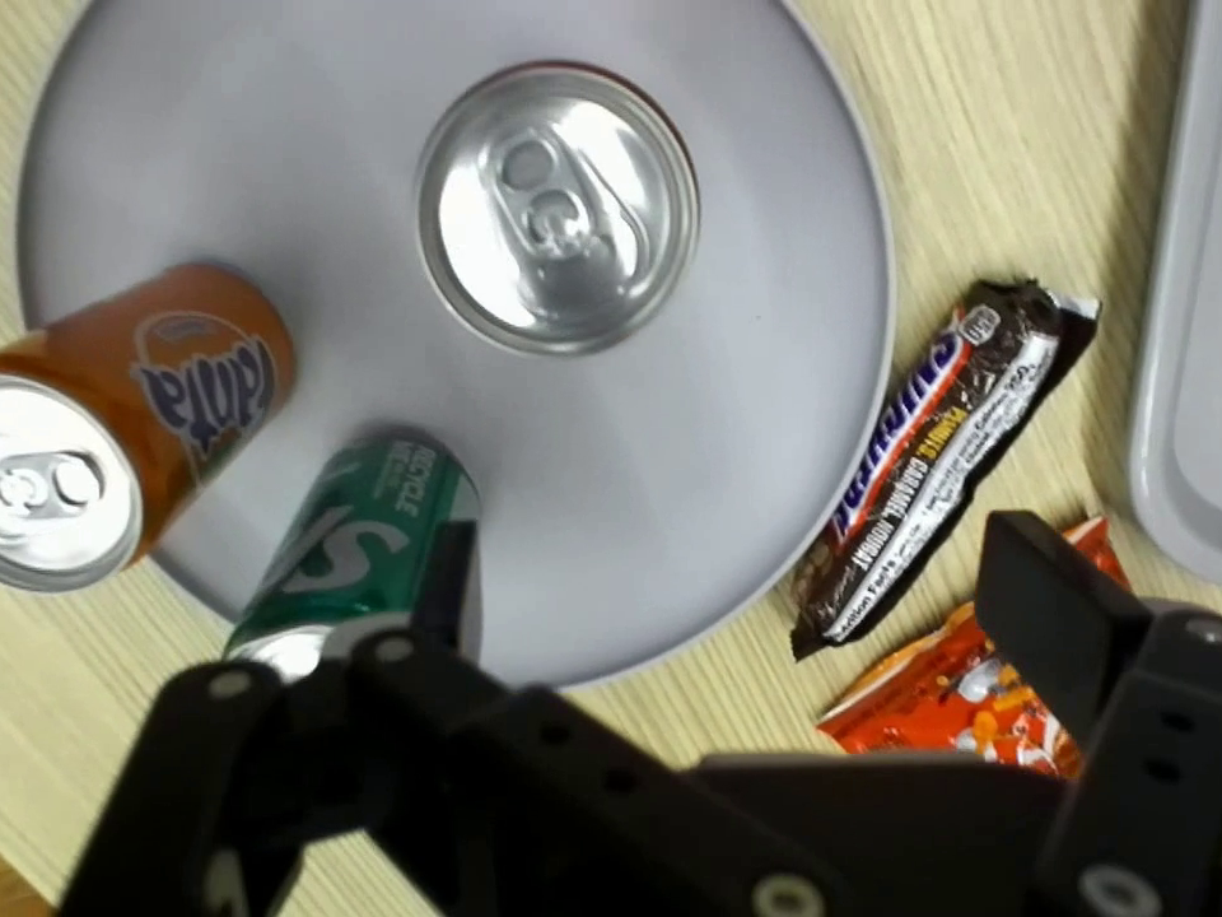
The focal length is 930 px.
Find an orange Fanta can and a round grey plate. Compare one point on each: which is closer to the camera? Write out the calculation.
Orange Fanta can: pixel (74, 434), depth ≈ 20.1 cm
Round grey plate: pixel (238, 112), depth ≈ 27.0 cm
Compare the depths: 20.1 < 27.0
Closer to the camera: orange Fanta can
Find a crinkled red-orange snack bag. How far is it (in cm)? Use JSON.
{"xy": [940, 698], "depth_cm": 31.4}
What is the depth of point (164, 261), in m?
0.288
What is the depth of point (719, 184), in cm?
27.3
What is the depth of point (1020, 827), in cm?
8.3
